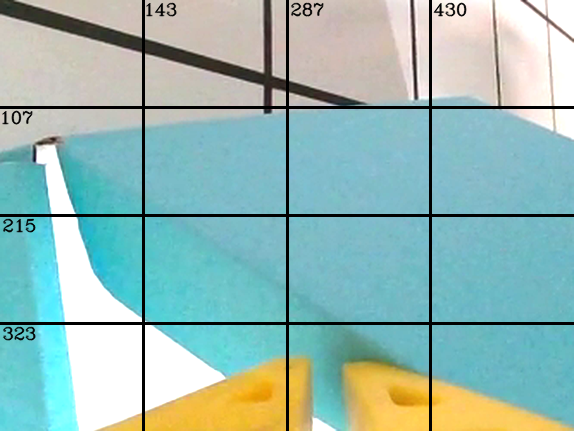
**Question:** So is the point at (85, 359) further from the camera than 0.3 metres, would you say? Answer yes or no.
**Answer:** no

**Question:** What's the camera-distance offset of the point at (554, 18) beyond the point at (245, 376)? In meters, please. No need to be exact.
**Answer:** 0.38 metres

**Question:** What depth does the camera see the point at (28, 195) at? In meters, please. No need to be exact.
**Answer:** 0.14 metres

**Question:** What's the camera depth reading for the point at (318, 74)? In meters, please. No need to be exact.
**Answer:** 0.24 metres

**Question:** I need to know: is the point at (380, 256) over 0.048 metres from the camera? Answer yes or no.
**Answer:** yes

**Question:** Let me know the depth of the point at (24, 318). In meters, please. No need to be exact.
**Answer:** 0.14 metres

